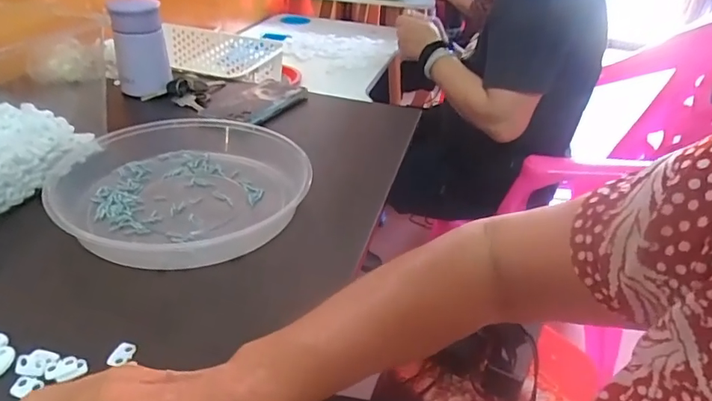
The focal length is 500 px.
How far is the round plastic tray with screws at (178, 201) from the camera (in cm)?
49.9
